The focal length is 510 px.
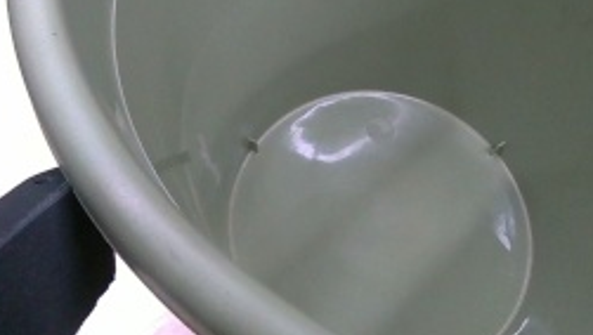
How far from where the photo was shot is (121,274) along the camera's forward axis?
26.6 cm

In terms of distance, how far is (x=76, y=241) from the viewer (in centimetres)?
7.6

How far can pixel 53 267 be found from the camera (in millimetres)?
71

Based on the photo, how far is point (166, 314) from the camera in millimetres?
259

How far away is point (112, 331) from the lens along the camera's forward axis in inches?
10.07

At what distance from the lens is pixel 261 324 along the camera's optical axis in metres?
0.061

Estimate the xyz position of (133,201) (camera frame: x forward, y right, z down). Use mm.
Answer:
(68, -21, 4)

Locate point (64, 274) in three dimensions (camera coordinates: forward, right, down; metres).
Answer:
(0.074, -0.033, 0.015)

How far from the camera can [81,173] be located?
0.232 feet

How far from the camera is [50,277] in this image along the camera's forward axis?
71mm

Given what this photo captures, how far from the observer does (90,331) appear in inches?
10.06

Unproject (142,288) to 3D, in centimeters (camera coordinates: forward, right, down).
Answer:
(26.4, -7.7, 6.1)
